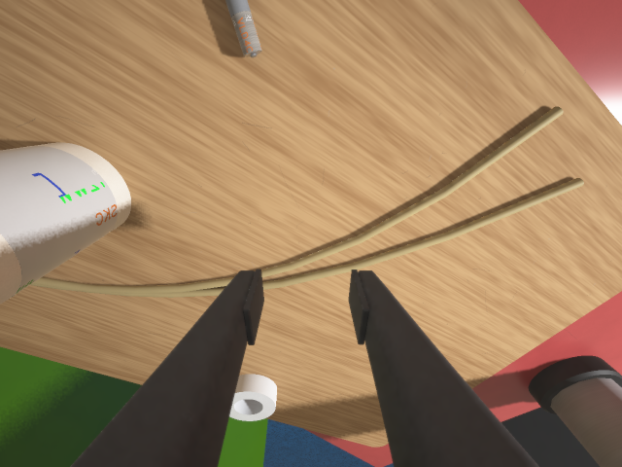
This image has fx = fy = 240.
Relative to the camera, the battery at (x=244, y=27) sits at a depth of 12 cm.
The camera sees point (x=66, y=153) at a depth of 14 cm.
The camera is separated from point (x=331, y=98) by 15 cm.
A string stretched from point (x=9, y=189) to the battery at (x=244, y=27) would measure 13 cm.
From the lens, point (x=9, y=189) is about 10 cm away.
